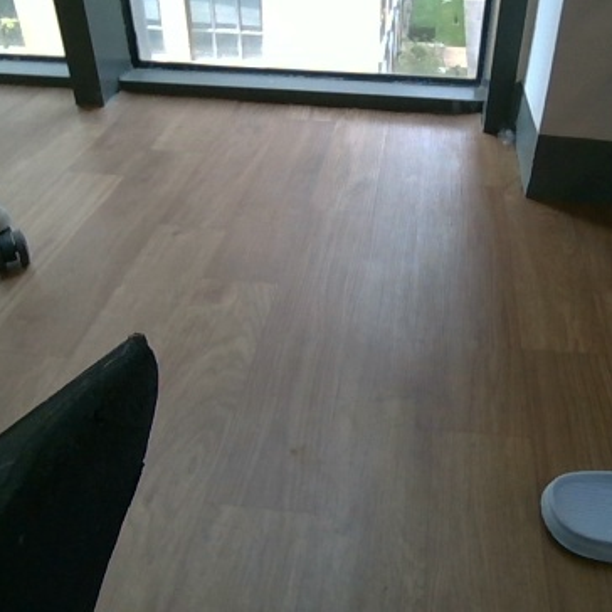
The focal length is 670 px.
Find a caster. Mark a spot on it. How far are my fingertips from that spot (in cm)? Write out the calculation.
Where the fingertips would meet: pixel (421, 359), depth ≈ 10.2 cm
Caster: pixel (10, 254), depth ≈ 90.9 cm
Forward = object depth − fingertip depth = 90.9 − 10.2 = 80.7 cm
Right of the fingertips ≈ -48.9 cm
Down from the fingertips ≈ 2.9 cm
Distance = √(forward² + right² + down²) = √(80.7² + (-48.9)² + 2.9²) = 94.4 cm
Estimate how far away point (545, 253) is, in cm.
95.8
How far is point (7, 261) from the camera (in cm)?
90.8
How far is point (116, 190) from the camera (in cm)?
111.2
